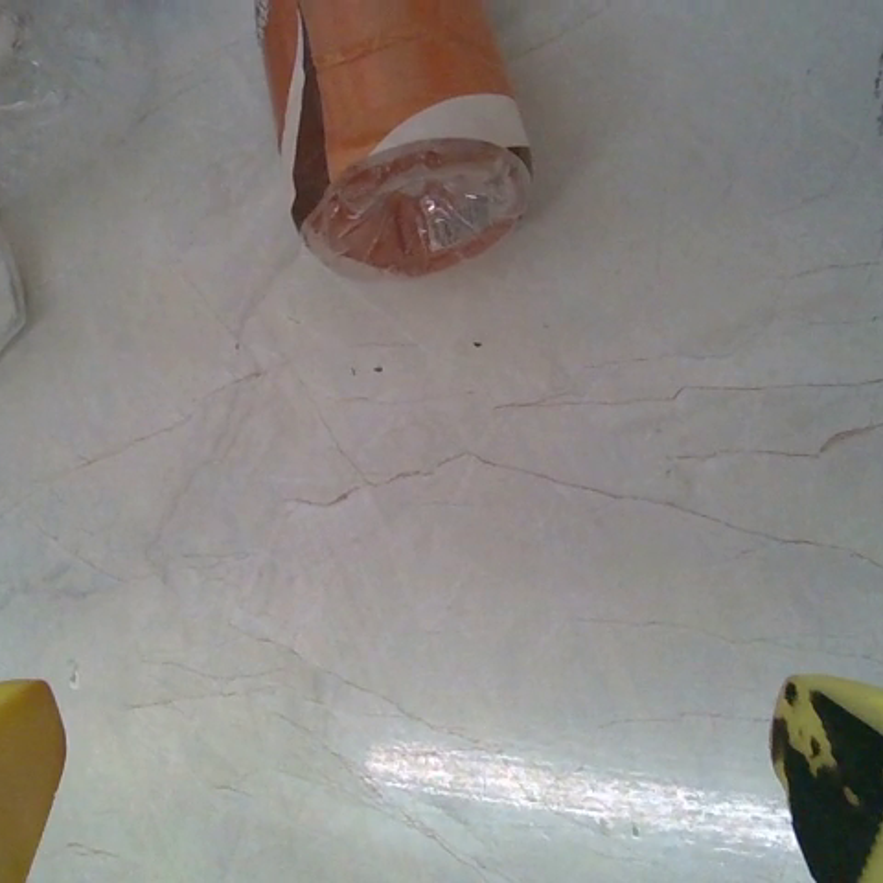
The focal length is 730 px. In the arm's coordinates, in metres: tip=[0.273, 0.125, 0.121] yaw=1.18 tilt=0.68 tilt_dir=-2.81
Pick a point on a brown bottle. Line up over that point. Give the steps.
Brown bottle: at (396, 131)
Going straight down, the gripper lands at: (614, 587)
Gap right in the image ≈ -0.027 m
Gap up in the image ≈ 0.101 m
Image right, in the arm's axes = (cos(yaw), sin(yaw)) = (cos(1.18), sin(1.18)) = (0.381, 0.925)
Image up, in the arm's axes = (-sin(yaw), cos(yaw)) = (-0.925, 0.381)
Move = gap right * image right + gap up * image up = -0.027 * (0.381, 0.925) + 0.101 * (-0.925, 0.381) = (-0.104, 0.014) m
Target = tip + move = (0.273, 0.125) + (-0.104, 0.014) = (0.169, 0.139) m
Distance to move = sqrt((-0.104)^2 + 0.014^2) = 0.105 m
Already lined up (within 0.02 m)? 0.105 >= 0.02, so no
